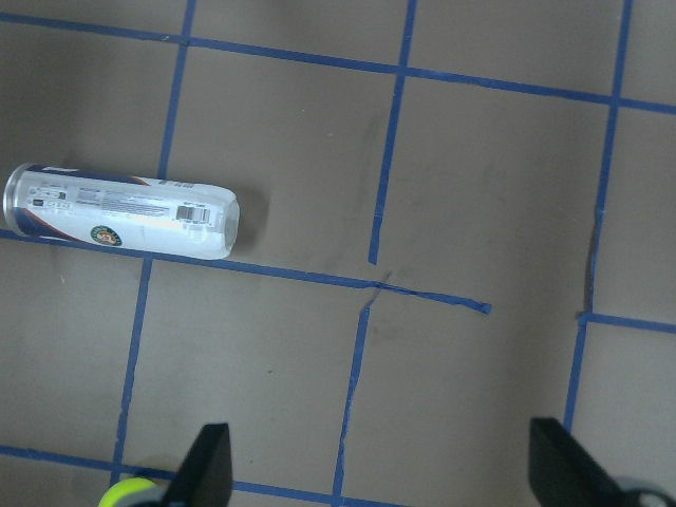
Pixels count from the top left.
Tell me the distance from the camera to the spot at pixel (x=49, y=367).
Answer:
about 54.3 cm
Tell me the distance from the camera to the spot at pixel (x=510, y=375).
Answer:
about 54.2 cm
Tell me the distance from the camera to the spot at pixel (x=538, y=153).
Answer:
about 54.4 cm
Tell me the distance from the camera to the spot at pixel (x=424, y=464).
Answer:
about 54.2 cm
Tell me the distance from the camera to the spot at pixel (x=310, y=344).
Answer:
about 54.3 cm
Tell me the distance from the camera to the spot at pixel (x=378, y=258).
Answer:
about 54.3 cm
What's the depth to the spot at pixel (x=409, y=77)?
Answer:
about 54.4 cm
